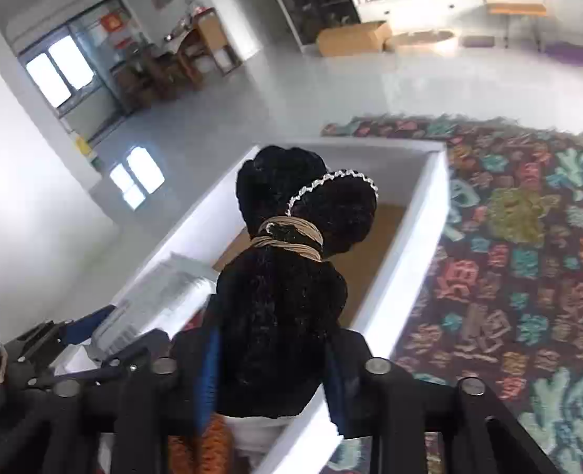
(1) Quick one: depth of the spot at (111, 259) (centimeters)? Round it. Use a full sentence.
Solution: The distance between the lens and the spot at (111, 259) is 171 centimeters.
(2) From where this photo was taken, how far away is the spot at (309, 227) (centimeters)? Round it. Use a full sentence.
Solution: From where the picture was taken, the spot at (309, 227) is about 12 centimeters away.
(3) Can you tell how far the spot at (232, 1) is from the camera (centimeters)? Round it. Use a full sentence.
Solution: From where the picture was taken, the spot at (232, 1) is about 333 centimeters away.
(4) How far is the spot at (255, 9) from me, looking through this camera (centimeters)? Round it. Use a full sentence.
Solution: The distance between the lens and the spot at (255, 9) is 343 centimeters.
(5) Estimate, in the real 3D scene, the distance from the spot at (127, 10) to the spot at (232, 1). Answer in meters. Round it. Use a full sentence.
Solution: The actual distance between the spot at (127, 10) and the spot at (232, 1) is close to 1.90 meters.
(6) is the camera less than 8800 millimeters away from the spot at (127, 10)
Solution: Yes.
